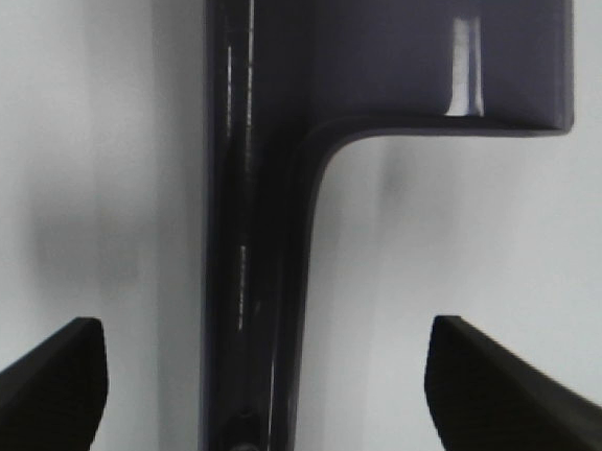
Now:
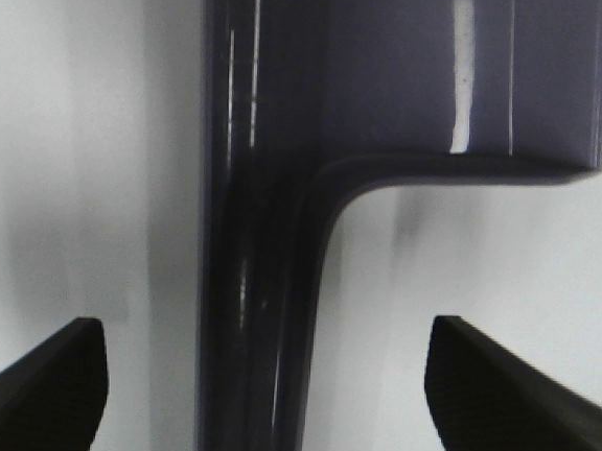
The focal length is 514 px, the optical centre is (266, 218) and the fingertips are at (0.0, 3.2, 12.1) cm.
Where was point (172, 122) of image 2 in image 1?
[176, 97]
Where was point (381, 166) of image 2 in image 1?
[366, 121]
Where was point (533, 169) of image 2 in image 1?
[508, 129]
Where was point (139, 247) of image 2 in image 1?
[149, 226]
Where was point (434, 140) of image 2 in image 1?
[413, 102]
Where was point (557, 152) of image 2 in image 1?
[525, 113]
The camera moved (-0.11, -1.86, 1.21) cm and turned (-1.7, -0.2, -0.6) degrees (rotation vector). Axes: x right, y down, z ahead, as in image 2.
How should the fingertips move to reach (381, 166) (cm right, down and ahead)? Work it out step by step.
In image 1: (366, 121)
Lens distortion: small
Without the rotation = (366, 121) rotated by (1.7, 0.2, 0.6) degrees = (370, 106)
Shift in y = 106 - 166 = -60 px
Pixels from centre = 106 - 218 = -112 px
Depth = (focal length × move down - pixels from centre × move ahead) / shift = (514 × (-1.86) - (-112) × 1.21) / (-60) = (-956.04 - (-135.52)) / (-60) = -820.52 / (-60) = 13.7 cm
Right of the camera = (x - centre x) × depth / focal length = (381 - 266) × 13.7 / 514 = 3.1 cm
Down from the camera = (y - centre y) × depth / focal length = (166 - 218) × 13.7 / 514 = -1.4 cm
Offset = (right, down, depth) - fingertips = (3.1, -1.4, 13.7) - (0.0, 3.2, 12.1) = (3.1, -4.6, 1.6) cm
If I closed now, would that point be between the fingertips? no
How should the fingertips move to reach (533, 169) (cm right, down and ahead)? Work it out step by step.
In image 1: (508, 129)
Lens distortion: small
Without the rotation = (508, 129) rotated by (1.7, 0.2, 0.6) degrees = (513, 116)
Shift in y = 116 - 169 = -53 px
Pixels from centre = 116 - 218 = -102 px
Depth = (focal length × move down - pixels from centre × move ahead) / shift = (514 × (-1.86) - (-102) × 1.21) / (-53) = (-956.04 - (-123.42)) / (-53) = -832.62 / (-53) = 15.7 cm
Right of the camera ≈ 8.0 cm
Down from the camera ≈ -1.5 cm
Offset = (right, down, depth) - fingertips = (8.0, -1.5, 15.7) - (0.0, 3.2, 12.1) = (8.0, -4.7, 3.6) cm
If I closed now, would that point be between the fingertips? no
